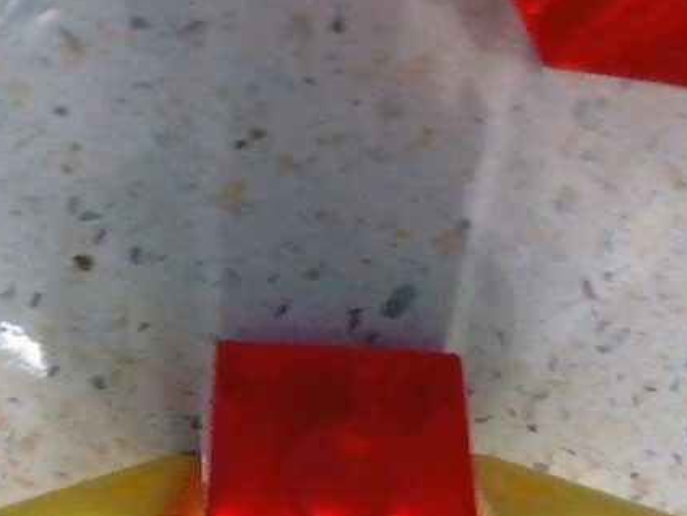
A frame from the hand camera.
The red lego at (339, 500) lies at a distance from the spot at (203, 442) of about 26 mm.
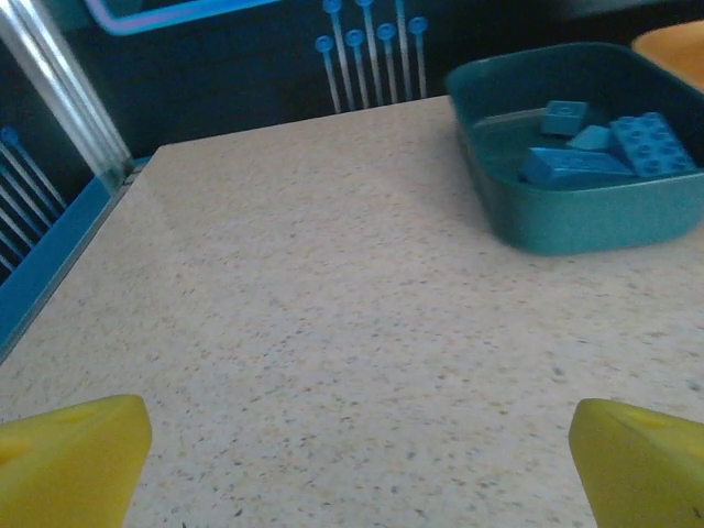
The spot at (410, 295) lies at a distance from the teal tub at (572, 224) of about 112 mm.
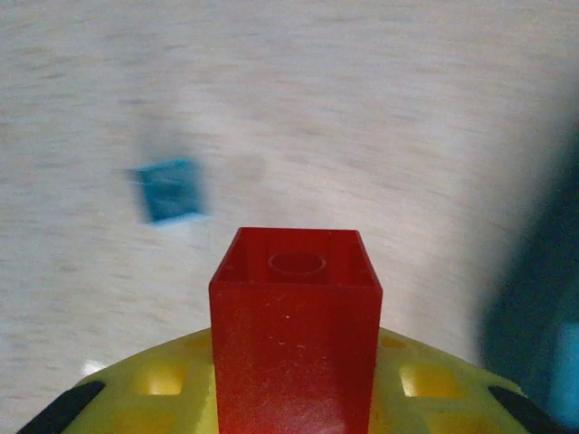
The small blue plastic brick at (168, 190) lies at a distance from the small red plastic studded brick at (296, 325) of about 141 mm.
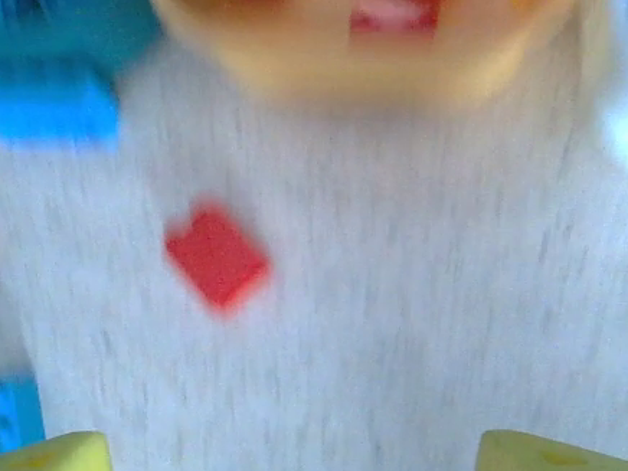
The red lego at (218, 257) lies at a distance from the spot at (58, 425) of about 108 mm.
